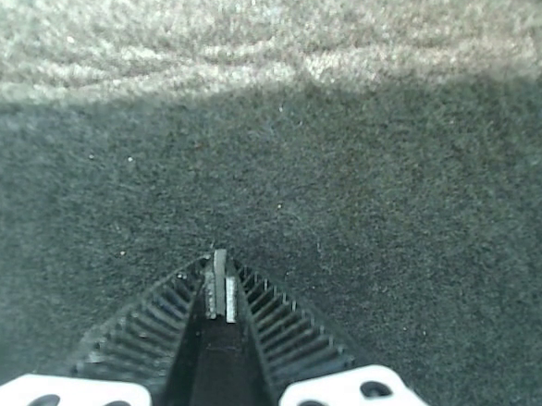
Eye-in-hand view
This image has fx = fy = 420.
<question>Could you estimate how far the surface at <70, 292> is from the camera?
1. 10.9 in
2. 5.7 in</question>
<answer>2</answer>
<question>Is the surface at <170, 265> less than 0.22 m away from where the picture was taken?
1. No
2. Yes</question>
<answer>2</answer>
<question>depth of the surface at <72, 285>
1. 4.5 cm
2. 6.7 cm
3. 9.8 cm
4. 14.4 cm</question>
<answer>4</answer>
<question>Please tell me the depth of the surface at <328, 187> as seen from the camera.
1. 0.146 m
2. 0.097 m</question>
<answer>1</answer>
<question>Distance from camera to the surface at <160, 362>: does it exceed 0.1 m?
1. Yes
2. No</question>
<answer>2</answer>
